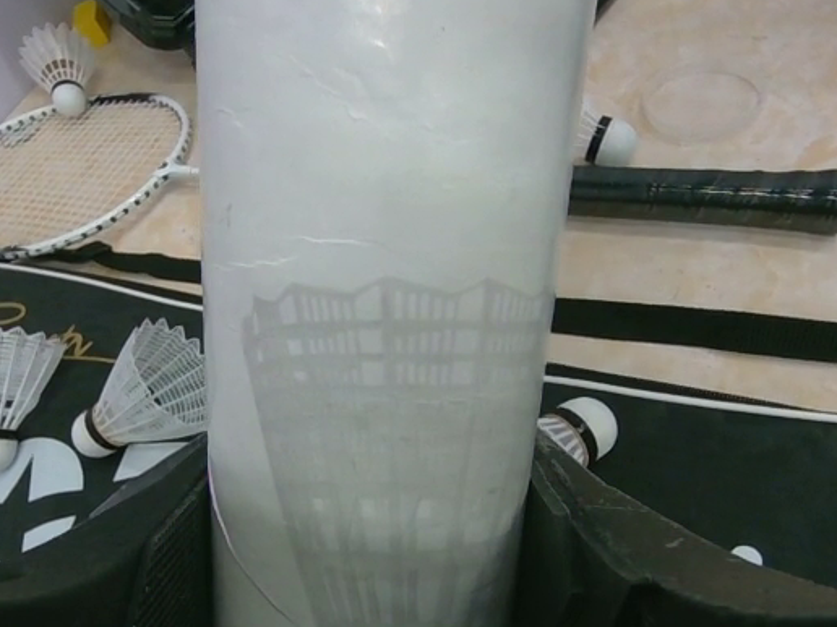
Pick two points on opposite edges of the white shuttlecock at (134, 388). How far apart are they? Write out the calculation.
True size ≈ 5.2 cm
Edge pixels: (124, 342), (147, 440)
Size in the image = sqrt((147 - 124)^2 + (440 - 342)^2) = 101 px
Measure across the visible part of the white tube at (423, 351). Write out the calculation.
True size ≈ 4.5 cm
Edge pixels: (208, 351), (544, 351)
Size in the image = 544 - 208 = 336 px
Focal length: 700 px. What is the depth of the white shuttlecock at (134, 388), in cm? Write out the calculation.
Depth = focal length * true size / size in the image = 700 * 5.2 / 101 = 36.0 cm
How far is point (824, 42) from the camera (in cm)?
40.8
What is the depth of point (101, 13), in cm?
68.1
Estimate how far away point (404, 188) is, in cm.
8.1
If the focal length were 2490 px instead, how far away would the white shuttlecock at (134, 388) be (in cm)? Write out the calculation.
Depth = focal length * true size / size in the image = 2490 * 5.2 / 101 = 128.2 cm
